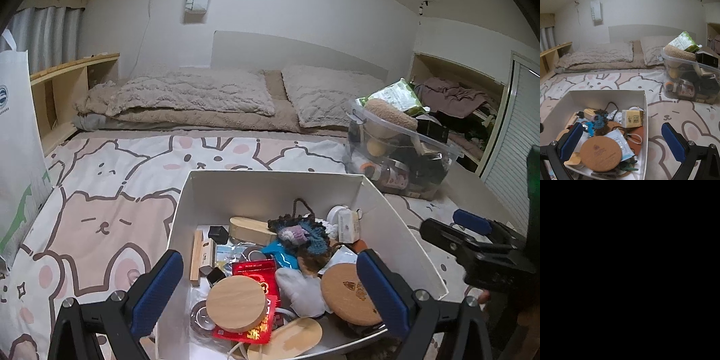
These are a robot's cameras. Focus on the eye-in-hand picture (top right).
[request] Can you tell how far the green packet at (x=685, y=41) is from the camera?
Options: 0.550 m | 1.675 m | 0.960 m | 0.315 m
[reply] 0.315 m
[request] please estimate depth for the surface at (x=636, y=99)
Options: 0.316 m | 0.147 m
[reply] 0.316 m
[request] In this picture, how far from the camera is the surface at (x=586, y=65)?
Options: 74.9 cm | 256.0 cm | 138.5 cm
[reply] 74.9 cm
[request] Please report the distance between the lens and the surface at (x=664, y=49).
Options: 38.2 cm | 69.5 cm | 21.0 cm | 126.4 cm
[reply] 38.2 cm
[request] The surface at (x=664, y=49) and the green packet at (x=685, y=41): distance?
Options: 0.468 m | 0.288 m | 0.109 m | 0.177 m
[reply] 0.109 m
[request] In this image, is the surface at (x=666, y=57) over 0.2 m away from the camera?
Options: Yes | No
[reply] Yes
